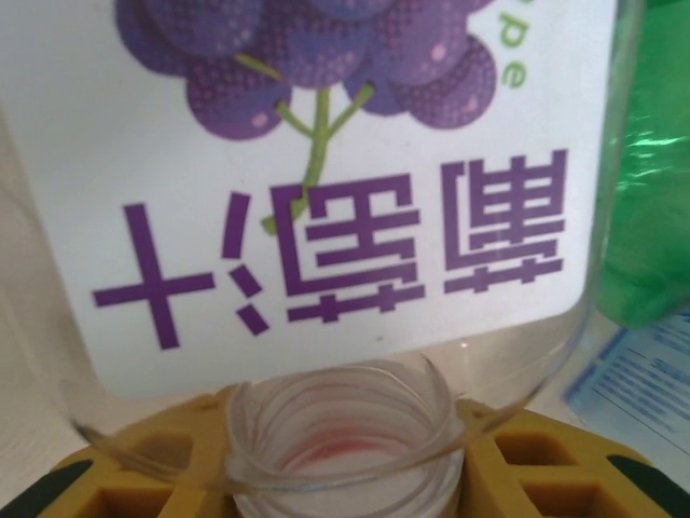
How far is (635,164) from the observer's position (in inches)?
4.57

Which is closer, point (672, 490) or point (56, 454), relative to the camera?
point (672, 490)

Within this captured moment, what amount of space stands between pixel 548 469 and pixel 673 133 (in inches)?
4.21

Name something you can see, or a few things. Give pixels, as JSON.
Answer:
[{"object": "grape-label bottle", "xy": [323, 194]}]

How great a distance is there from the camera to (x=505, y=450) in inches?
2.74

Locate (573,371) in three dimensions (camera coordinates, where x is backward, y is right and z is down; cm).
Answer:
(-13.3, 7.4, 3.7)

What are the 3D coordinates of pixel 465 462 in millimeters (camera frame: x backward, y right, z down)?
(-62, 18, 30)

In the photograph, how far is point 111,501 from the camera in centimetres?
5.5

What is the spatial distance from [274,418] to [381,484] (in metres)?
0.018

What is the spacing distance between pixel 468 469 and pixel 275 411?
0.096ft

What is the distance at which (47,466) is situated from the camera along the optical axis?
0.112 metres

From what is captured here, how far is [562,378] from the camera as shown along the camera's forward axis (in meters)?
0.134

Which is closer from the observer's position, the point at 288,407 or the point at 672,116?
the point at 288,407

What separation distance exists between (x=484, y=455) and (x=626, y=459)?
0.068 ft

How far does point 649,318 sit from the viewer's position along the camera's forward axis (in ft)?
0.311

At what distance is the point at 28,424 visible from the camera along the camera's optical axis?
0.108m

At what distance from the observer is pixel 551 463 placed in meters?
0.063
